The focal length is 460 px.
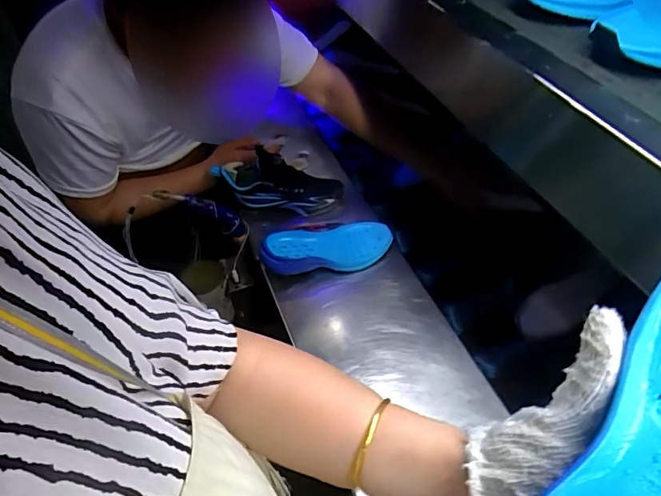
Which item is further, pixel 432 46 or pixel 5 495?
pixel 432 46

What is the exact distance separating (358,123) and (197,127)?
1.914ft

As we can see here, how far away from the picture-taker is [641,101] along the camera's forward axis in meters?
0.38

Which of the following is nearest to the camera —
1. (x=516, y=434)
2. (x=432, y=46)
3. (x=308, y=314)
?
(x=516, y=434)

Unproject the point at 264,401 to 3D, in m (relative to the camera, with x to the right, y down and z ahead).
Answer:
(-0.045, 0.103, 0.310)

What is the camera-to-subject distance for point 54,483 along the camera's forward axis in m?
0.17

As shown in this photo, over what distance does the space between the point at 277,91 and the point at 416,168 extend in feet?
1.01

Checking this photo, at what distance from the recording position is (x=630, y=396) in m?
0.22

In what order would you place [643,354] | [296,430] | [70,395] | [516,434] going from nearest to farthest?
[70,395] → [643,354] → [516,434] → [296,430]

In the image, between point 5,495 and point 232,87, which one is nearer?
point 5,495

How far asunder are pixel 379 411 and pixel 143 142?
2.269ft

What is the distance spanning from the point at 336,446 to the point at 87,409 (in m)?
0.16

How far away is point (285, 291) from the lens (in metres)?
0.76

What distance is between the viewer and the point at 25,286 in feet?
0.61

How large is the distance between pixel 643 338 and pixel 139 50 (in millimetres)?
1162

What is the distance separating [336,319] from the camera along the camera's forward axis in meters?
0.74

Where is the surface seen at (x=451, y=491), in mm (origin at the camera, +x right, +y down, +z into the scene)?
(69, 139, 264)

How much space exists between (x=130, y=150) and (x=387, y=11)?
494mm

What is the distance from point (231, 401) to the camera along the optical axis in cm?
31.7

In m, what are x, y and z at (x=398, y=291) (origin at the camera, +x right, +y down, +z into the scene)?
(0.112, 0.072, 0.765)

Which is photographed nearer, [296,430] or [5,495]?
[5,495]

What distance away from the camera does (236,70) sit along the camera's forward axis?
0.96 metres

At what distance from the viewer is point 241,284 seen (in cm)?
84.5
